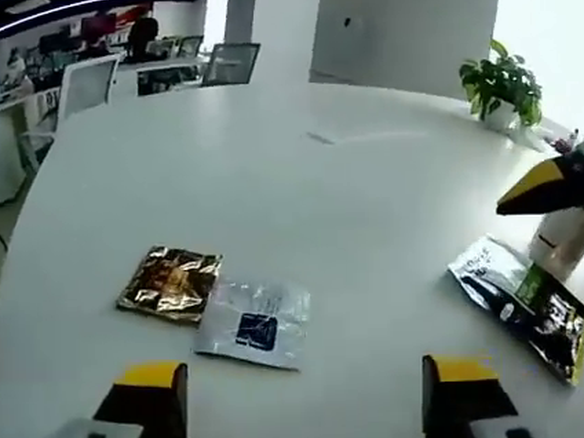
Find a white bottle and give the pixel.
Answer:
[566,238]

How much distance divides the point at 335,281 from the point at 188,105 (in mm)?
592

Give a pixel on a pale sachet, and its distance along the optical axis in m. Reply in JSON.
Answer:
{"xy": [258, 324], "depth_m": 0.166}

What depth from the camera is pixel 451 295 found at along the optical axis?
192 millimetres

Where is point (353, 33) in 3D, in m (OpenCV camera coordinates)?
(0.691, -2.195, 2.875)

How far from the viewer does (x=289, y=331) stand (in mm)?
164

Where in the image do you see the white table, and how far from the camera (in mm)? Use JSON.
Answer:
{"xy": [314, 188], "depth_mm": 314}

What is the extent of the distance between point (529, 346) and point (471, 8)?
2921 mm

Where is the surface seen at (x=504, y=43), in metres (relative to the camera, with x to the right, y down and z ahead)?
(1.810, -1.556, 1.658)

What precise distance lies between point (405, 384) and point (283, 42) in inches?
115.99

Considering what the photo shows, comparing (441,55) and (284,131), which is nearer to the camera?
(284,131)

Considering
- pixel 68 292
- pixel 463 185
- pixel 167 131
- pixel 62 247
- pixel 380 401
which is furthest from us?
pixel 167 131

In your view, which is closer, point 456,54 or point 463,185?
point 463,185

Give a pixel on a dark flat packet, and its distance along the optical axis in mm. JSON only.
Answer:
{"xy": [522, 307], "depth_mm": 175}

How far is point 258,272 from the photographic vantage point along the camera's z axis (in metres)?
0.203

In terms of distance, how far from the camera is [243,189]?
0.300 metres

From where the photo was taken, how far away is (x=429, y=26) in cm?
214.0

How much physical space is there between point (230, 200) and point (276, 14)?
2747 mm

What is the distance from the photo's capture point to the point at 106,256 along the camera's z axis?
7.83 inches

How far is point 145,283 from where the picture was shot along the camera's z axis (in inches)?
7.11

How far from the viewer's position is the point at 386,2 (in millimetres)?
2382

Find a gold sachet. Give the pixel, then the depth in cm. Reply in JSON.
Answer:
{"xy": [170, 280], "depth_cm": 18.5}
